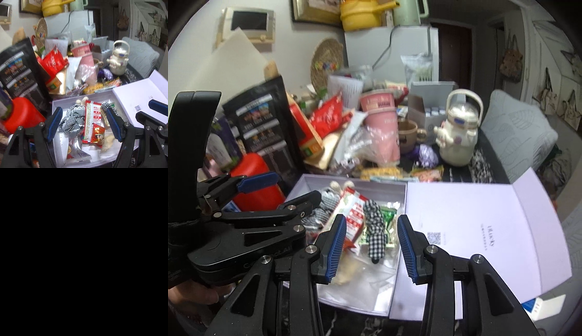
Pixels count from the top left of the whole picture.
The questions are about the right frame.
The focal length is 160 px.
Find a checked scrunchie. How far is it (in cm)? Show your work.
Location: (376, 230)
Endpoints: (365, 232), (386, 230)
Size in pixels = sqrt((386 - 365)**2 + (232 - 230)**2) = 21 px
True size ~ 3.1 cm
Distance from the camera = focal length * true size / size in pixels = 160 * 3.1 / 21 = 23.6 cm
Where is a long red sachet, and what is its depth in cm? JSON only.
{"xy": [354, 214], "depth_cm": 26.9}
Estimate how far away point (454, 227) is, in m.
0.197
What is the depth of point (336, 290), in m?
0.199
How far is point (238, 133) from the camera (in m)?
0.235
